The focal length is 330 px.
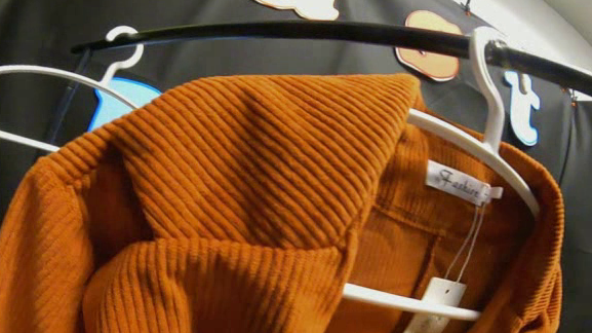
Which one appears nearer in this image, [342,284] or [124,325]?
[124,325]

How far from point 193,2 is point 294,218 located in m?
0.794

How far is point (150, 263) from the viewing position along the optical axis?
0.281ft

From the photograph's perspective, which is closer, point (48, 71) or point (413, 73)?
point (48, 71)

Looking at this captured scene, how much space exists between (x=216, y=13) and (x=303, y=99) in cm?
72.2

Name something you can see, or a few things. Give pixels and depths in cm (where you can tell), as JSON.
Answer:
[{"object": "black rail", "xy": [354, 33], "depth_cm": 21.0}, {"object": "rust-orange ribbed sweater", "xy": [211, 257], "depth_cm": 9.0}, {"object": "white hanger", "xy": [492, 139]}]

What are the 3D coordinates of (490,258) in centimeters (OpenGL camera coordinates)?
(12.8, -6.0, -17.6)

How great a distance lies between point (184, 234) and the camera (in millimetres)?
92

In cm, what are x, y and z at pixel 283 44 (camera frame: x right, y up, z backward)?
(-1.7, 32.2, -72.0)

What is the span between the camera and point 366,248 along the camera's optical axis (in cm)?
15.1

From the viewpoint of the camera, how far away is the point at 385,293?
146 millimetres

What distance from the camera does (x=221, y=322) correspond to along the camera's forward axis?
9.1cm

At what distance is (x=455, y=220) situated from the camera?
0.167m

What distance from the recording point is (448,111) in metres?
0.788

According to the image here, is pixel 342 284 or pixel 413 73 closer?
pixel 342 284

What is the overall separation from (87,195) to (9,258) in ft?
0.145

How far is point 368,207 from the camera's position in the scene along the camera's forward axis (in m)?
0.108

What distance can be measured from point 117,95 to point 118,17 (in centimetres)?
47.8
